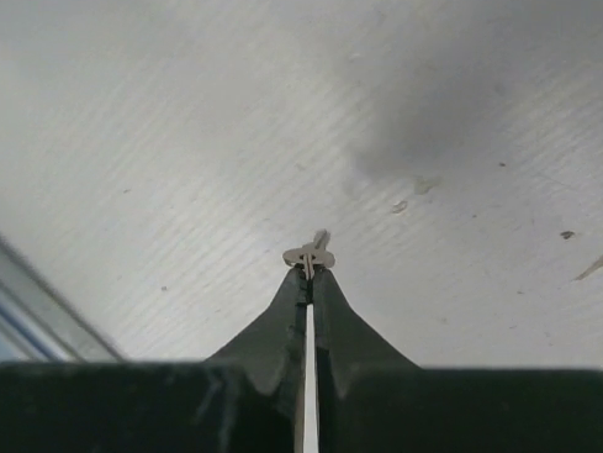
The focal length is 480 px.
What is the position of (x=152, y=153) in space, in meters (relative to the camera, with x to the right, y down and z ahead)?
(-0.064, -0.031, 0.207)

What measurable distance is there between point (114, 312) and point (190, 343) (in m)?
0.047

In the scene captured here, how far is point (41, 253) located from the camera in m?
0.261

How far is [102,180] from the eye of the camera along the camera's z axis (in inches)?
8.76

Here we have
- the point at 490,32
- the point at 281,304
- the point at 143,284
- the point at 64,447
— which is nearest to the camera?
the point at 64,447

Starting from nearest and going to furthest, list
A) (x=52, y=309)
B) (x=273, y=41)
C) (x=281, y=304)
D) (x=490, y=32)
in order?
(x=281, y=304) < (x=490, y=32) < (x=273, y=41) < (x=52, y=309)

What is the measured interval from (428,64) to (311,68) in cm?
4.0

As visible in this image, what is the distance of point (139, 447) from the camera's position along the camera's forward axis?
0.031m

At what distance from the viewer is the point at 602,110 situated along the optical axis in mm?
145

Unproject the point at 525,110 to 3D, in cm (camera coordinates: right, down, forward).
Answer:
(7.3, -3.8, 15.2)

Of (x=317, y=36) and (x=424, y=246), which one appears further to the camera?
(x=424, y=246)

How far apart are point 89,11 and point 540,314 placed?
0.691 feet

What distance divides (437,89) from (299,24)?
52mm

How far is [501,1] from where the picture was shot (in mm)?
140

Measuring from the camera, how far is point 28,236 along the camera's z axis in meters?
0.257

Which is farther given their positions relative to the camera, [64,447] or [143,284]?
[143,284]

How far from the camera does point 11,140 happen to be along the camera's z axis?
228 mm

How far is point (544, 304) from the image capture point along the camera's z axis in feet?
0.598

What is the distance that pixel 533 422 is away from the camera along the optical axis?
0.032 metres

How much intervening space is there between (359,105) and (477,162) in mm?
46

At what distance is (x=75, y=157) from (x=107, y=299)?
82 millimetres

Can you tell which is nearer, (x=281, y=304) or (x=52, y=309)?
(x=281, y=304)

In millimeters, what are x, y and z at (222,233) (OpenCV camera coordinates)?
(-35, 3, 216)
